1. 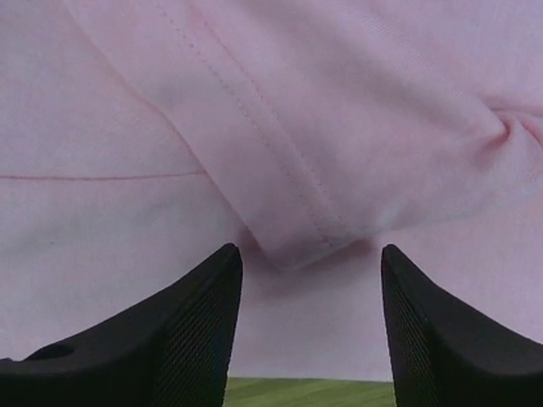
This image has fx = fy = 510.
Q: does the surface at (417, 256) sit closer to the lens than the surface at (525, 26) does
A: No
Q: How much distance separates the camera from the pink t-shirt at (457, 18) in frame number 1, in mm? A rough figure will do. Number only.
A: 136
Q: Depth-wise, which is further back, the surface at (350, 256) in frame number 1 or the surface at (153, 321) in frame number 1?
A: surface at (350, 256) in frame number 1
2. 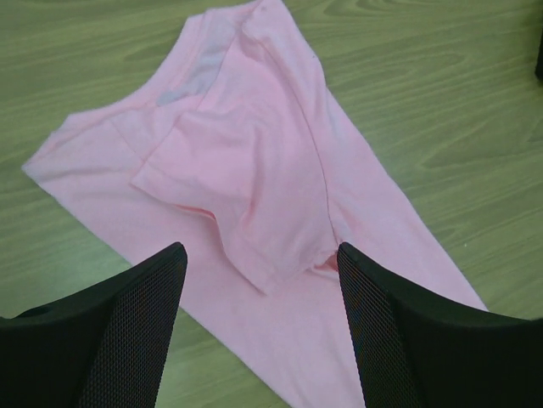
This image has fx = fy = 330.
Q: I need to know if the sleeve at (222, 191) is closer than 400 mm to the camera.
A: Yes
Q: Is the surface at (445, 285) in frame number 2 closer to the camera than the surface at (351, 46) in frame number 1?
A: No
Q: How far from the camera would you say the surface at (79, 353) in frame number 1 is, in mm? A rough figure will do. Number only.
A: 76
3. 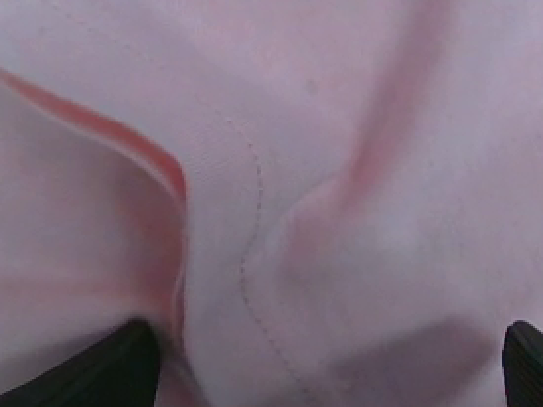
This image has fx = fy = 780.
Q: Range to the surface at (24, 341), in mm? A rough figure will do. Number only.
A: 149
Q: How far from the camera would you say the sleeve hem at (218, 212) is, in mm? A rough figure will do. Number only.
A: 148
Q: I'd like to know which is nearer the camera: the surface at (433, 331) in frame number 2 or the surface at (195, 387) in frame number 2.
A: surface at (433, 331) in frame number 2
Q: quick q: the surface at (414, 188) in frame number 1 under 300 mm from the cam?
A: Yes
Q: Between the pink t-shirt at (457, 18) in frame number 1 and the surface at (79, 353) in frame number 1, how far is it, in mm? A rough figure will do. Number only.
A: 122
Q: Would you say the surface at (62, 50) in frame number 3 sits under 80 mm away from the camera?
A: No
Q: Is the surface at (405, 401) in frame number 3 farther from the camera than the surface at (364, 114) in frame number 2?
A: No
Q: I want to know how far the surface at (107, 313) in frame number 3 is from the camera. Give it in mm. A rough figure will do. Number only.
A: 151
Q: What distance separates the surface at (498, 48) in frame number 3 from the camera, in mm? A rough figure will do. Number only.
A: 154
